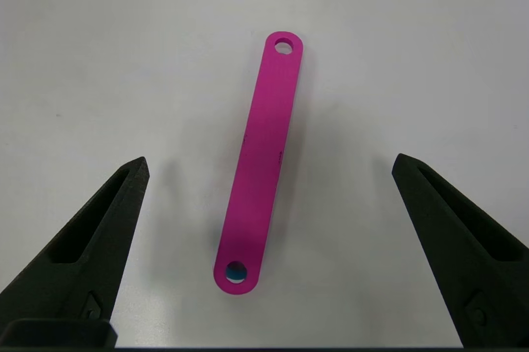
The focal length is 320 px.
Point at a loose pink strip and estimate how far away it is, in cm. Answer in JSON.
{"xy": [258, 161], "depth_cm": 15.0}
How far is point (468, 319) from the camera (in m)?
0.083
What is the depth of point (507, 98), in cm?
18.4
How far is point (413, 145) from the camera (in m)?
0.171
